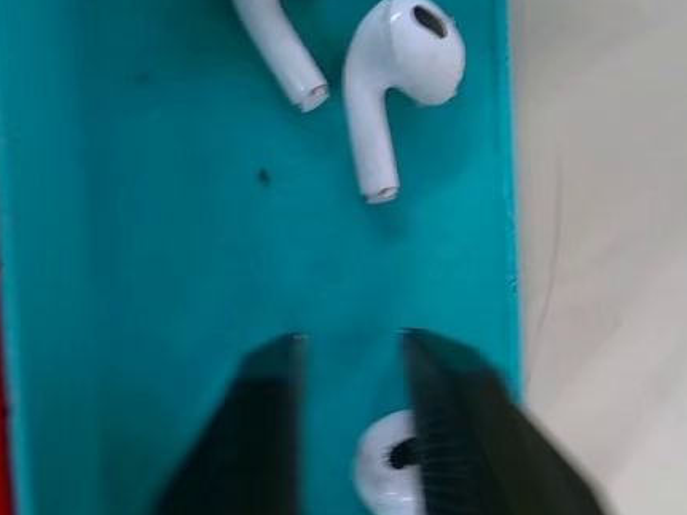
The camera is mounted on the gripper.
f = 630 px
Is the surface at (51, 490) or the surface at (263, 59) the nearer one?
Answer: The surface at (51, 490)
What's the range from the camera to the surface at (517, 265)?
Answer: 12.6 cm
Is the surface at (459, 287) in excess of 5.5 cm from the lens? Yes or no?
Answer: Yes
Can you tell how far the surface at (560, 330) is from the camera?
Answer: 13.0 cm
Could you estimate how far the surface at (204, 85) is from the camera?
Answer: 11.3 cm
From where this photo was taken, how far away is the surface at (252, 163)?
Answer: 11.4 cm
